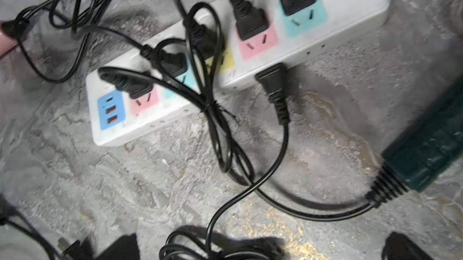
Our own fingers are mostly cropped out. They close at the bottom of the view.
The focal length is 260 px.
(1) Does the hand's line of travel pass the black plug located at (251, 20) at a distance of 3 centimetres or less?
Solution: no
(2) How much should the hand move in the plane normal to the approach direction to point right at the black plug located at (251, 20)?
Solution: It's 1.6 centimetres to the left and 5.2 centimetres up.
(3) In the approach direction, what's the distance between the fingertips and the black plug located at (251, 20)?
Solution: Looks like 14.9 centimetres.
